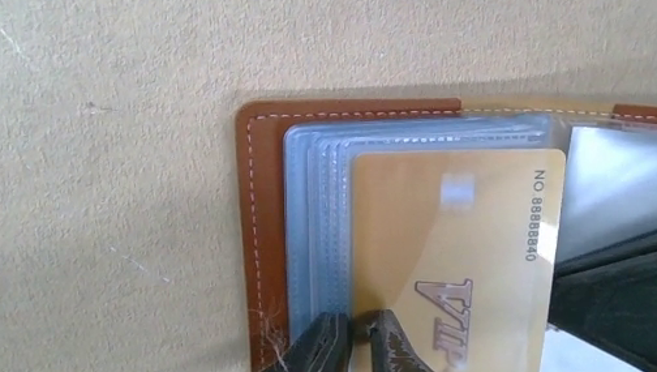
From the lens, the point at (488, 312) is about 14.6 cm away.
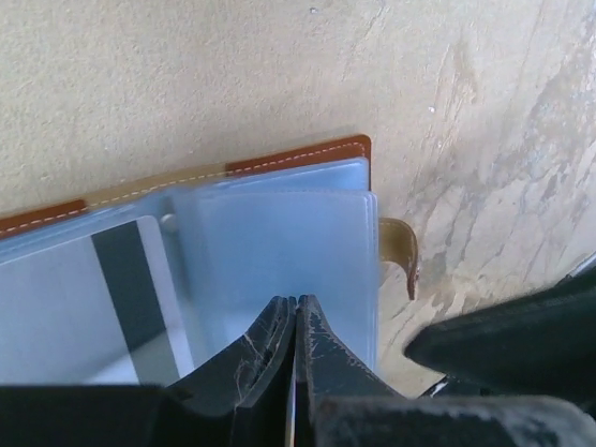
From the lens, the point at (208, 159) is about 15.2 cm away.
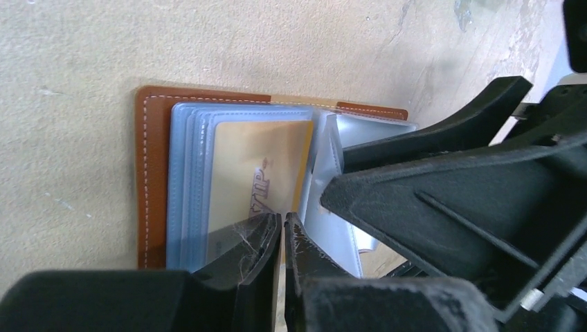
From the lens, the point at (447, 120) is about 16.9 cm away.
